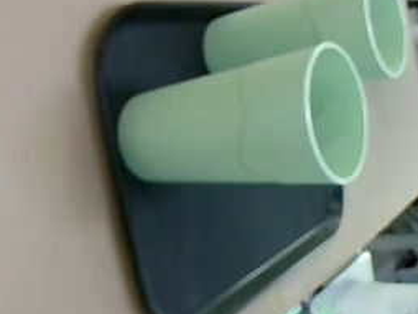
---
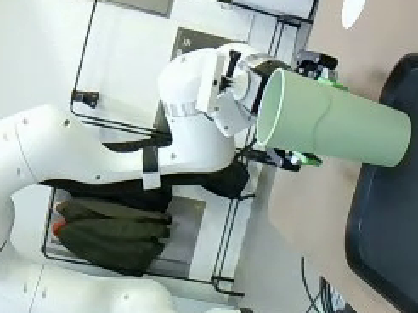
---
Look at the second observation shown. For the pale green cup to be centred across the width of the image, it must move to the left.
